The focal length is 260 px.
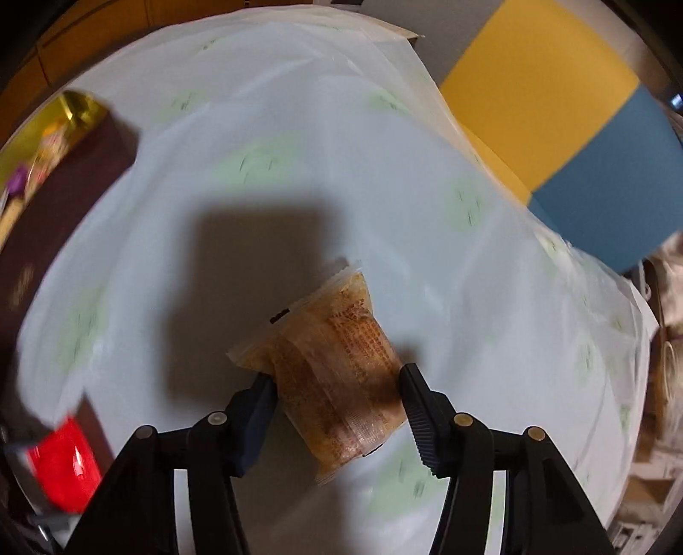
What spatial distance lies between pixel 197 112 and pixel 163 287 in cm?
15.8

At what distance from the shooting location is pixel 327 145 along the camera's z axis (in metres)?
0.169

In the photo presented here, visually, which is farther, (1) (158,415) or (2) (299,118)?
(2) (299,118)

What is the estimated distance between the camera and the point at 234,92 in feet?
0.556

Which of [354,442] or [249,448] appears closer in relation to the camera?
[249,448]

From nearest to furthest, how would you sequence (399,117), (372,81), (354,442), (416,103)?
(354,442)
(399,117)
(372,81)
(416,103)

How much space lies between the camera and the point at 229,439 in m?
0.068

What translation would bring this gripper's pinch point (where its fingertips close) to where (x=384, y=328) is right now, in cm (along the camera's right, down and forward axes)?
(2.4, -2.0, 1.4)

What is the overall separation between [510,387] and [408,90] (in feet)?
1.521

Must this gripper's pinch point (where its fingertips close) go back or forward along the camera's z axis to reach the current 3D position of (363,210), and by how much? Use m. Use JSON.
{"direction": "forward", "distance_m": 0.030}

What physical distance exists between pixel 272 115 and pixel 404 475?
270 mm

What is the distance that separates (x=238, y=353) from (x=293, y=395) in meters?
0.040

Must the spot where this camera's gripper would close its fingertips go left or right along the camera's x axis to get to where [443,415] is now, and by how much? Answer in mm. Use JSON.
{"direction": "right", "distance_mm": 35}

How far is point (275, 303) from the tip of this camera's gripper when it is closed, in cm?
4.8

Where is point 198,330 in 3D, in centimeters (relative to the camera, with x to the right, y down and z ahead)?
(-7.3, 1.7, 12.2)

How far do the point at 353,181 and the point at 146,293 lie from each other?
0.482 ft

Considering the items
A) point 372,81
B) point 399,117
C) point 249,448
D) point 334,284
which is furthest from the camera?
point 372,81

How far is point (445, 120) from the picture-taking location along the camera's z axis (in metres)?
0.425

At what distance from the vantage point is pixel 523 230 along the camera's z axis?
0.644 feet

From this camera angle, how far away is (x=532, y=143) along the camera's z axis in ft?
1.435

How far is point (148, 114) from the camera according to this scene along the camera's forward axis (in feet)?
0.494

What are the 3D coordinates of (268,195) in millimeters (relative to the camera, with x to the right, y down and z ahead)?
(-43, -63, 149)

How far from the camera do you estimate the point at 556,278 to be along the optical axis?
19.4 cm

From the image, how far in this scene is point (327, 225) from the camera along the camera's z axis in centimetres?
15.1

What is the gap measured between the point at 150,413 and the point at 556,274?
34.3 cm

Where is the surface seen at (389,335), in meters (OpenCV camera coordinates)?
(0.028, 0.021, 0.143)

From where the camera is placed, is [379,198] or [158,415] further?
[379,198]
